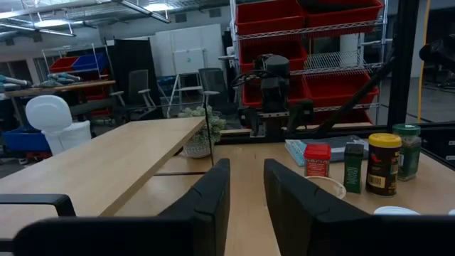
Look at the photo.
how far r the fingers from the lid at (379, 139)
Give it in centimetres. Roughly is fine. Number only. 38
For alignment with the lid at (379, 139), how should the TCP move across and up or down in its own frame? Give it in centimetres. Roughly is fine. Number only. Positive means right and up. (25, -9)
